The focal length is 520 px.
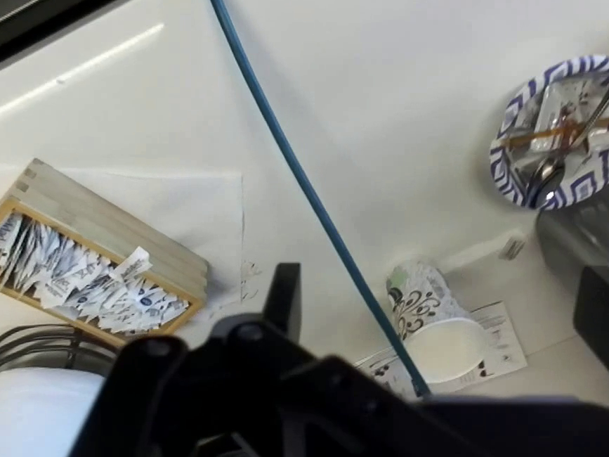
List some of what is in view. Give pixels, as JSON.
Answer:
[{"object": "blue cable", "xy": [310, 186]}]

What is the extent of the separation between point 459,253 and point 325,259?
5.97 inches

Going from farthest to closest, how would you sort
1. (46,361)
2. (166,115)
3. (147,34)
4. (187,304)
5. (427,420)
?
(46,361), (187,304), (166,115), (147,34), (427,420)

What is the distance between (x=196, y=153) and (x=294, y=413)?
388mm

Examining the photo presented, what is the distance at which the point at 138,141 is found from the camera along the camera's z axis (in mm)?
445

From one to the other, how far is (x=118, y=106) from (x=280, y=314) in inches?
13.85

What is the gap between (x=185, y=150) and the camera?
0.454m

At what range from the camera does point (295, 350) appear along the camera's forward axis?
0.354ft

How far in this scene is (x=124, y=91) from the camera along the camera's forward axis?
420 millimetres

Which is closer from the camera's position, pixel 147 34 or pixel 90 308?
pixel 147 34

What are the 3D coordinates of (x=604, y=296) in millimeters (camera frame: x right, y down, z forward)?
(83, 19, 138)

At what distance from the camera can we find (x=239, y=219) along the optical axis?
0.500 m

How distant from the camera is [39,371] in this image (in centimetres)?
51.5

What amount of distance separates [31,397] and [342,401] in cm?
49.5

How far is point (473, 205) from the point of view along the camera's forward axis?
52.7cm

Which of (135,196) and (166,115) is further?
(135,196)

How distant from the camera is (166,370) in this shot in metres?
0.103

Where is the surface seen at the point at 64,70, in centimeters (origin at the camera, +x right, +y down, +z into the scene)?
(-18.2, -12.0, 40.7)
